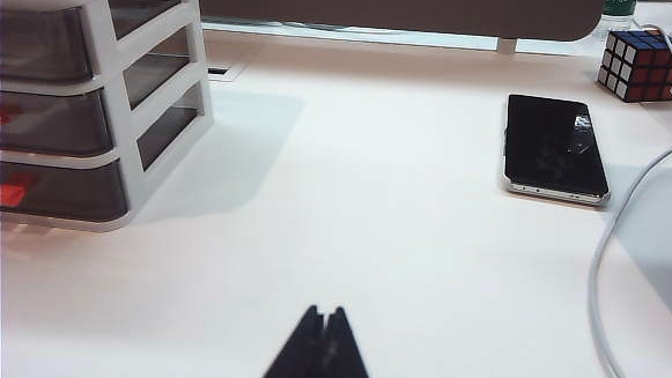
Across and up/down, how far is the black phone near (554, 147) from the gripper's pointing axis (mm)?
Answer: Right 153 millimetres and down 169 millimetres
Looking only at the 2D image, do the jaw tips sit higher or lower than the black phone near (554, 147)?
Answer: Lower
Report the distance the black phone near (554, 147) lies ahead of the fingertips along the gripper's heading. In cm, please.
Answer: 31.2 centimetres
